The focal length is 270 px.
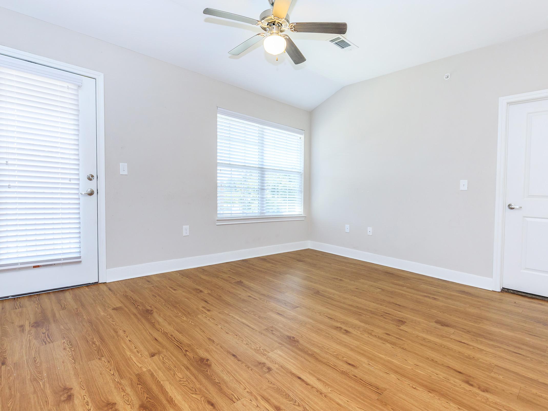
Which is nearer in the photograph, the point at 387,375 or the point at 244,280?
the point at 387,375

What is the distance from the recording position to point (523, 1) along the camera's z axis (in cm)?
212

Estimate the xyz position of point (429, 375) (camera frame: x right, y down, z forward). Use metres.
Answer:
(0.83, 0.91, 1.39)

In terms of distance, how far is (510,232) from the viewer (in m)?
2.63

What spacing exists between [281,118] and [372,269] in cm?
270

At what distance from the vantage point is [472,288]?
2749mm

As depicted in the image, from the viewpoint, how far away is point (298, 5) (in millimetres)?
2441

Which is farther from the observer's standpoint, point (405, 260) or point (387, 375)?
point (405, 260)

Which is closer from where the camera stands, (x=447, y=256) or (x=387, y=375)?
(x=387, y=375)

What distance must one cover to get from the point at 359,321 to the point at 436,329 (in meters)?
0.54

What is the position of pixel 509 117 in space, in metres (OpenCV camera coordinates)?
(2.39, -0.89, 2.60)

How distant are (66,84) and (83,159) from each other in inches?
28.2

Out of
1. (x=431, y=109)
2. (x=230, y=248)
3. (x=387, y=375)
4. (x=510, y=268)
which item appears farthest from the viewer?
(x=230, y=248)

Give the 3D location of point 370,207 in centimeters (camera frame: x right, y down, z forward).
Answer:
(140, 2, 381)

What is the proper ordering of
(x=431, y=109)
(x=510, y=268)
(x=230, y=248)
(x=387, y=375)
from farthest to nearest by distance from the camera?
(x=230, y=248) > (x=431, y=109) > (x=510, y=268) > (x=387, y=375)

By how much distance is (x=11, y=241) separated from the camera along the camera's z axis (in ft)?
8.14

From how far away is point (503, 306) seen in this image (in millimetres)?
2283

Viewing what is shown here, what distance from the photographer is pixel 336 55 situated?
3.27 metres

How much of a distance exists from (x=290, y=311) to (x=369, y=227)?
213cm

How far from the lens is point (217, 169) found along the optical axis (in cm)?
373

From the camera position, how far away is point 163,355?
5.31 ft

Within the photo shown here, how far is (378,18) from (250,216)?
2.85 metres

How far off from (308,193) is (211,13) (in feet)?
10.6
